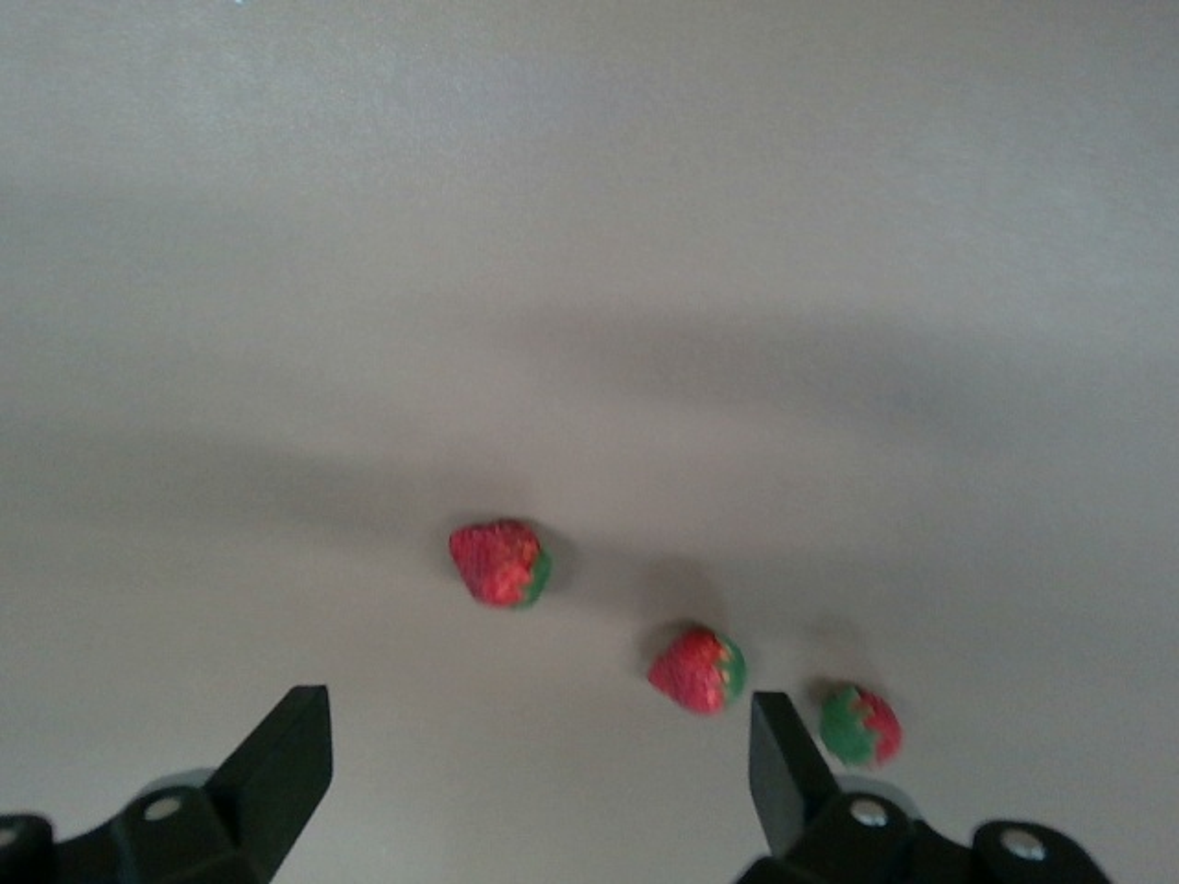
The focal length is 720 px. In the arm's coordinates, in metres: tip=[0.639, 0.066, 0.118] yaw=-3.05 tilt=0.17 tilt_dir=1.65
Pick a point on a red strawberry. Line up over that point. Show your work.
Red strawberry: at (501, 560)
Spot straight below the gripper: (563, 515)
Error right in the image ≈ -0.022 m
Error up in the image ≈ -0.009 m
Image right, in the arm's axes = (cos(yaw), sin(yaw)) = (cos(-3.05), sin(-3.05)) = (-0.996, -0.091)
Image up, in the arm's axes = (-sin(yaw), cos(yaw)) = (0.091, -0.996)
Move = error right × image right + error up × image up = -0.022 × (-0.996, -0.091) + (-0.009) × (0.091, -0.996) = (0.021, 0.011) m
Target = tip + move = (0.639, 0.066) + (0.021, 0.011) = (0.660, 0.077) m
Distance to move = √(0.021² + 0.011²) = 0.024 m
Already lined up (within 0.02 m)? 0.024 ≥ 0.02, so no
